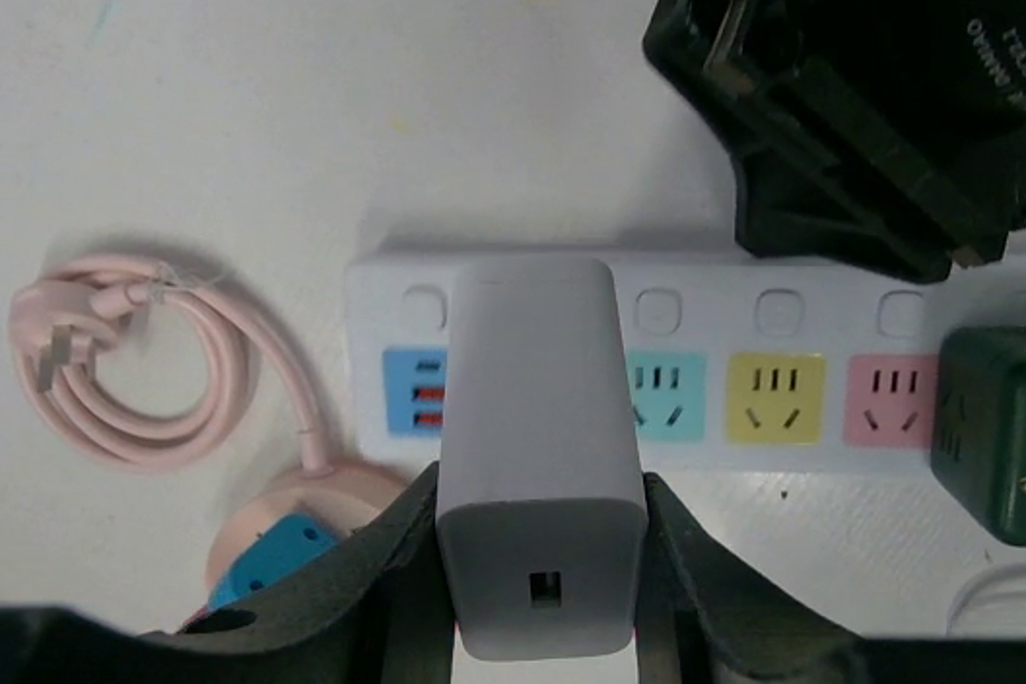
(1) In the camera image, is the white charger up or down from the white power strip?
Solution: down
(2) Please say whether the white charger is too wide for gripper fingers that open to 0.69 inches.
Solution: yes
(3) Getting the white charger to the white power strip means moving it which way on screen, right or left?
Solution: right
